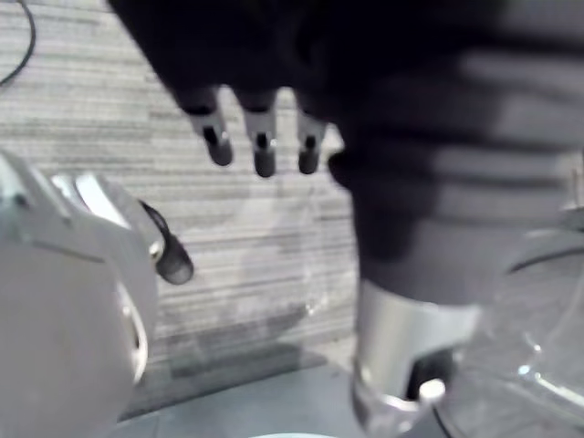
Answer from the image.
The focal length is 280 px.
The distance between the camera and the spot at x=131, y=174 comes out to 549 mm.
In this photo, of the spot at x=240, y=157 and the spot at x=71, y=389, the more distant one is the spot at x=240, y=157.
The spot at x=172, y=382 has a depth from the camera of 554 mm.
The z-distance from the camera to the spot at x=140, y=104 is 558 mm.
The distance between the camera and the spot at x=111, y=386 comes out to 120 mm.
